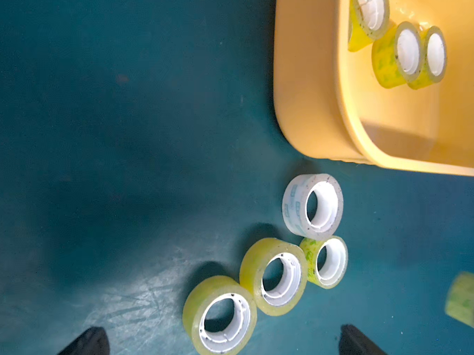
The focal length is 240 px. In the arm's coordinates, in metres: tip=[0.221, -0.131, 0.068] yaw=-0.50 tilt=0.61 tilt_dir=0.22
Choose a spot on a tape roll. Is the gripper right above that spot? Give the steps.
Tape roll: pixel (217, 345)
Going straight down, the gripper lands at: (181, 274)
Error right in the image ≈ 0.017 m
Error up in the image ≈ -0.041 m
Image right, in the arm's axes = (cos(yaw), sin(yaw)) = (cos(-0.50), sin(-0.50)) = (0.878, -0.479)
Image up, in the arm's axes = (-sin(yaw), cos(yaw)) = (0.479, 0.878)
Move = error right * image right + error up * image up = 0.017 * (0.878, -0.479) + (-0.041) * (0.479, 0.878) = (-0.005, -0.044) m
Target = tip + move = (0.221, -0.131) + (-0.005, -0.044) = (0.216, -0.175) m
Length of the move = sqrt((-0.005)^2 + (-0.044)^2) = 0.044 m
Lined up (within 0.02 m)? 0.044 >= 0.02, so no
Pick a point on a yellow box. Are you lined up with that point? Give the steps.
Yellow box: pixel (443, 128)
Going straight down, the gripper lands at: (181, 274)
Error right in the image ≈ 0.271 m
Error up in the image ≈ 0.098 m
Image right, in the arm's axes = (cos(yaw), sin(yaw)) = (cos(-0.50), sin(-0.50)) = (0.878, -0.479)
Image up, in the arm's axes = (-sin(yaw), cos(yaw)) = (0.479, 0.878)
Move = error right * image right + error up * image up = 0.271 * (0.878, -0.479) + 0.098 * (0.479, 0.878) = (0.285, -0.044) m
Target = tip + move = (0.221, -0.131) + (0.285, -0.044) = (0.506, -0.175) m
Length of the move = sqrt(0.285^2 + (-0.044)^2) = 0.288 m
Lined up (within 0.02 m)? 0.288 >= 0.02, so no
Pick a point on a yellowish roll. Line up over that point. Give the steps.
Yellowish roll: pixel (368, 6)
Going straight down, the gripper lands at: (181, 274)
Error right in the image ≈ 0.140 m
Error up in the image ≈ 0.172 m
Image right, in the arm's axes = (cos(yaw), sin(yaw)) = (cos(-0.50), sin(-0.50)) = (0.878, -0.479)
Image up, in the arm's axes = (-sin(yaw), cos(yaw)) = (0.479, 0.878)
Move = error right * image right + error up * image up = 0.140 * (0.878, -0.479) + 0.172 * (0.479, 0.878) = (0.205, 0.084) m
Target = tip + move = (0.221, -0.131) + (0.205, 0.084) = (0.426, -0.047) m
Length of the move = sqrt(0.205^2 + 0.084^2) = 0.222 m
Lined up before moving (within 0.02 m)? 0.222 >= 0.02, so no
